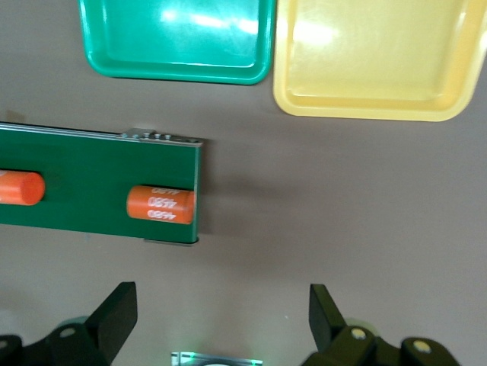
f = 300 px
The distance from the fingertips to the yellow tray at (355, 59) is 37.2 cm.
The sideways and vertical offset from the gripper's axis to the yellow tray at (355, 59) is 16.6 cm right and 20.3 cm up.
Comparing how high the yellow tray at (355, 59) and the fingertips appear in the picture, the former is higher.
